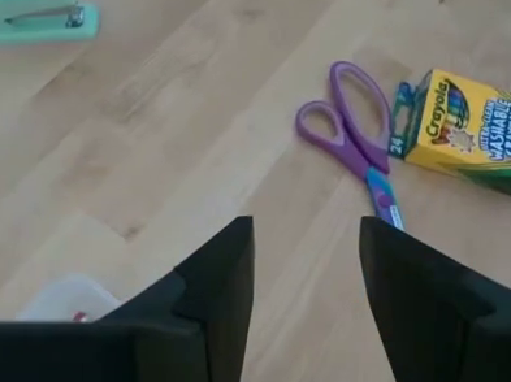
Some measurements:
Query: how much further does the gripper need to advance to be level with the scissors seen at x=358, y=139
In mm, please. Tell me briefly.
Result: Estimated 207 millimetres.
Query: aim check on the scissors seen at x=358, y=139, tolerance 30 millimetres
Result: nope
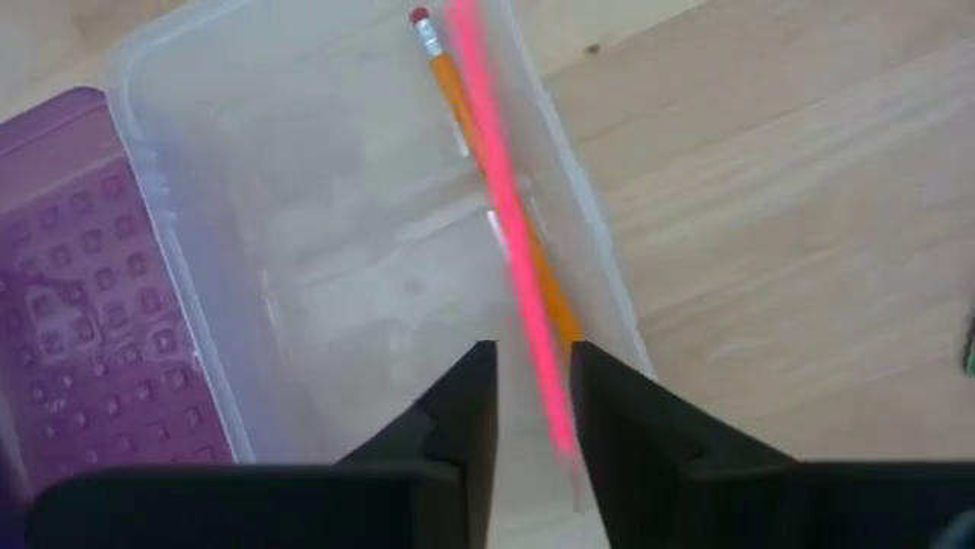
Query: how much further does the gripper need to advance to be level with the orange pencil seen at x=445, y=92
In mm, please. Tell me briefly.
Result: Estimated 99 millimetres.
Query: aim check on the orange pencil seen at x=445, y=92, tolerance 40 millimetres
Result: nope
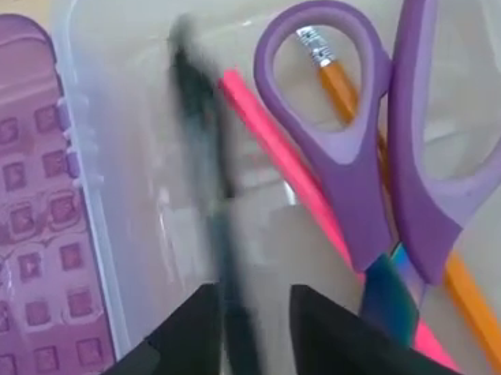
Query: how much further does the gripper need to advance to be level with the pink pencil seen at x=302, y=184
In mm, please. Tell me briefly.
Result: Estimated 30 millimetres.
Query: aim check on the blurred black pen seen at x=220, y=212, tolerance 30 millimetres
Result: yep
